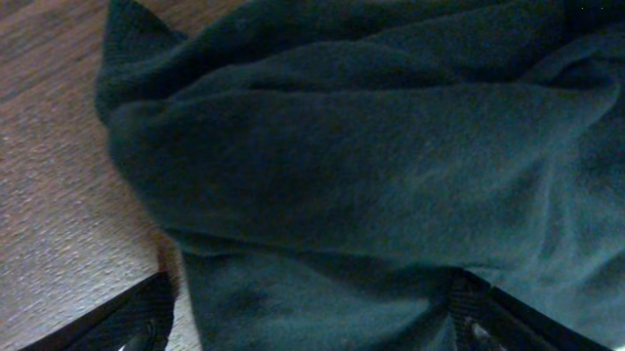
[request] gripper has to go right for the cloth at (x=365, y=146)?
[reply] yep
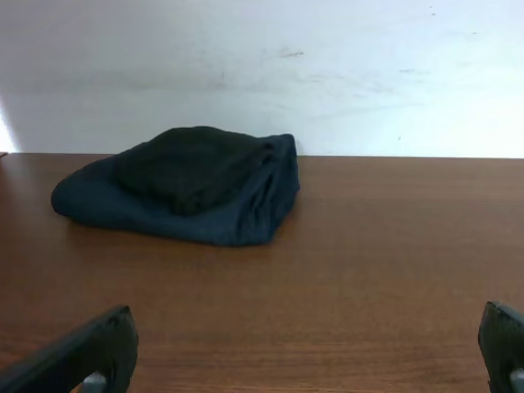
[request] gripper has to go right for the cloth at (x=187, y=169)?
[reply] nope
